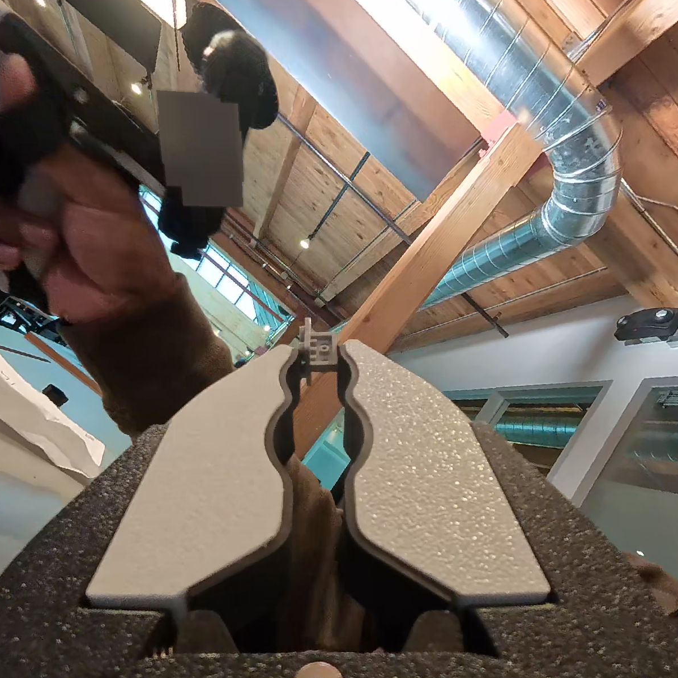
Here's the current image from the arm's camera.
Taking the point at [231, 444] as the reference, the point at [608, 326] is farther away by 111.6 inches.
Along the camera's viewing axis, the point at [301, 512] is 12.5 inches out.
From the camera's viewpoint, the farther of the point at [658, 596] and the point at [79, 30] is the point at [79, 30].
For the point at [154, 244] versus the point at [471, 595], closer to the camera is the point at [471, 595].
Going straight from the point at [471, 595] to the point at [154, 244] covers 10.0 inches.
